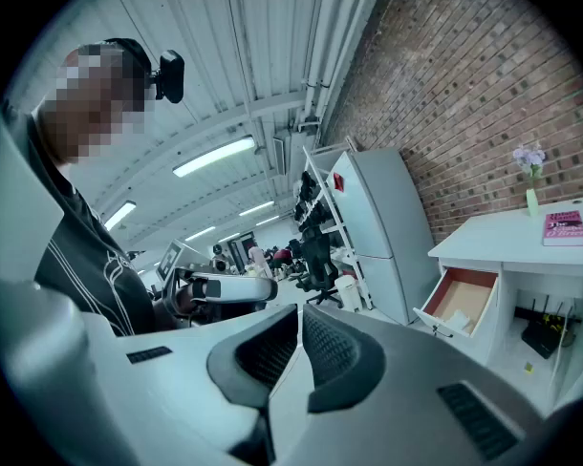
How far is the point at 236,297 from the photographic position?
6.17 inches

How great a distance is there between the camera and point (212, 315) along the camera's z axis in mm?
184

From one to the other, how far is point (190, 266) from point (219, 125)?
223.1 centimetres

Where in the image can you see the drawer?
(487, 280)

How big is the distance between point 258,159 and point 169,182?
201.4 cm

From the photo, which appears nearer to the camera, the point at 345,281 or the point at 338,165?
the point at 338,165

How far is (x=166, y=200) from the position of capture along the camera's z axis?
2.91 m

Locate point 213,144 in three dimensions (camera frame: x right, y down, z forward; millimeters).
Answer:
(-1364, -1527, 2119)

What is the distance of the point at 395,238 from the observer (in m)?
0.98

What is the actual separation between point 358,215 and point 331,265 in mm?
1020

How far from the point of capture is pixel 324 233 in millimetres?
2025

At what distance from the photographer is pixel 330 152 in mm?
1637

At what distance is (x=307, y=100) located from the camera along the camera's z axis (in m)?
1.44

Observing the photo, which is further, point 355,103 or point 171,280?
point 355,103

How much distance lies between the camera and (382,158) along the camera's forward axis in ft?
3.34

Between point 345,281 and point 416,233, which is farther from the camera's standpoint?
point 345,281

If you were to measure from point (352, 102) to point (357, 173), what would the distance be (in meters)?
1.24

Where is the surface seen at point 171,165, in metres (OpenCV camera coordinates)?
(-2.172, -1.203, 2.051)
